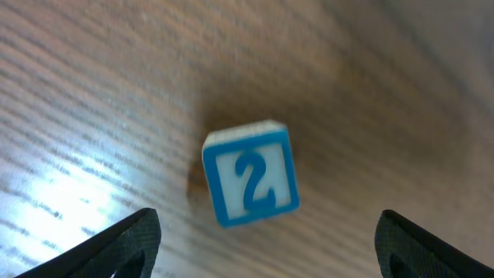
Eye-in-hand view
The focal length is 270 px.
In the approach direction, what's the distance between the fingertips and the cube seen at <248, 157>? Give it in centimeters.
0.6 cm.
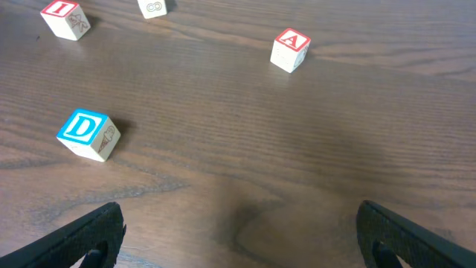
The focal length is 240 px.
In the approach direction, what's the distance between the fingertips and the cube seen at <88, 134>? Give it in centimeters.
9.9 cm.
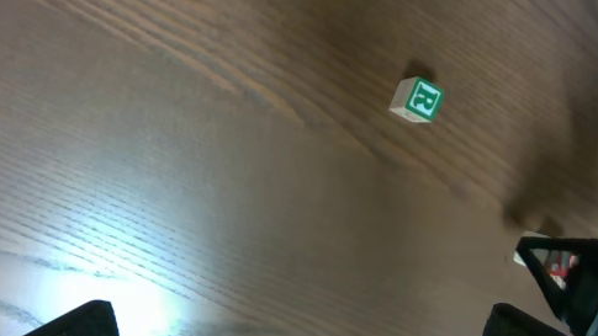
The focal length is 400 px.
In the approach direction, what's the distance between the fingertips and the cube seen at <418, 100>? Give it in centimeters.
26.6 cm.
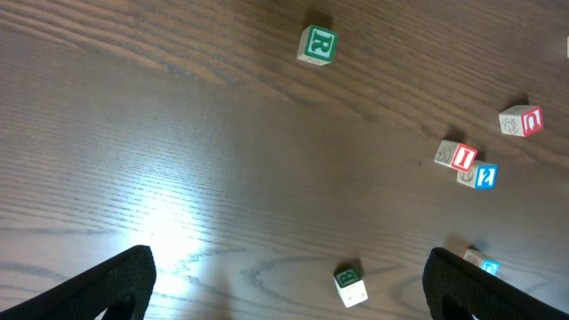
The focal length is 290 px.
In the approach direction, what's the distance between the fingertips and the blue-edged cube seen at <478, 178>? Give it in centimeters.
24.0 cm.
